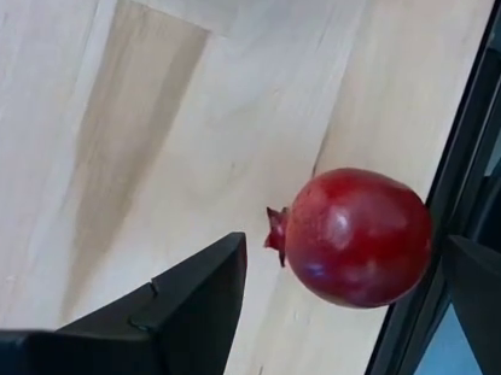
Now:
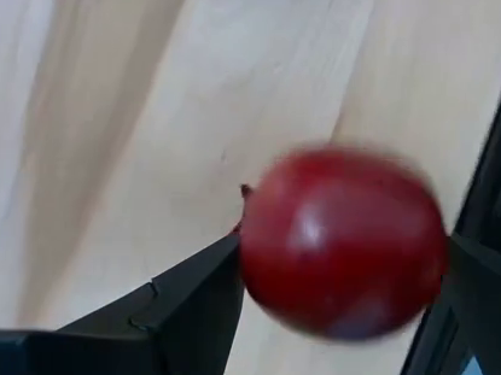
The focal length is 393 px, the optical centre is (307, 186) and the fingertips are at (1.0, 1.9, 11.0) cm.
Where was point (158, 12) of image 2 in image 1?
[186, 50]
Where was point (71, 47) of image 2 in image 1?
[117, 79]
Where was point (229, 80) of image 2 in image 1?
[240, 103]
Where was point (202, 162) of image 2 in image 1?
[216, 169]
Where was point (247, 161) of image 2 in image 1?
[252, 167]
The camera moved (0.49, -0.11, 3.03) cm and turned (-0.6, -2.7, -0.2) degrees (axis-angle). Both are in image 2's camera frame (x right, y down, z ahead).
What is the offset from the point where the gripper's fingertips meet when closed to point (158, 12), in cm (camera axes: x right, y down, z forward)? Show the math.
Same point in image 1: (186, 50)
Lens distortion: small
Without the rotation = (186, 50) rotated by (0.6, 2.7, 0.2) degrees = (206, 47)
Shift in x = 206 - 158 = 48 px
Pixels from centre = 206 - 307 = -101 px
Depth = (focal length * move right - pixels from centre * move ahead) / shift = (393 * 0.49 - (-101) * 3.03) / 48 = (192.57 - (-306.03)) / 48 = 498.6 / 48 = 10.4 cm
Right of the camera = (x - centre x) * depth / focal length = (158 - 307) * 10.4 / 393 = -3.9 cm
Down from the camera = (y - centre y) * depth / focal length = (12 - 186) * 10.4 / 393 = -4.6 cm
From the fingertips = (right, down, depth) - fingertips = (-3.9, -4.6, 10.4) - (1.0, 1.9, 11.0) = (-4.9, -6.5, -0.6) cm
If I closed now, would that point be between the fingertips? no
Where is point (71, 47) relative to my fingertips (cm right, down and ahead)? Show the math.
Same point in image 1: (117, 79)
Lens distortion: small
Without the rotation = (117, 79) rotated by (0.6, 2.7, 0.2) degrees = (139, 76)
Shift in x = 139 - 71 = 68 px
Pixels from centre = 139 - 307 = -168 px
Depth = (focal length * move right - pixels from centre * move ahead) / shift = (393 * 0.49 - (-168) * 3.03) / 68 = (192.57 - (-509.04)) / 68 = 701.61 / 68 = 10.3 cm
Right of the camera = (x - centre x) * depth / focal length = (71 - 307) * 10.3 / 393 = -6.2 cm
Down from the camera = (y - centre y) * depth / focal length = (47 - 186) * 10.3 / 393 = -3.6 cm
From the fingertips = (right, down, depth) - fingertips = (-6.2, -3.6, 10.3) - (1.0, 1.9, 11.0) = (-7.2, -5.5, -0.7) cm
If I closed now, would that point be between the fingertips? no
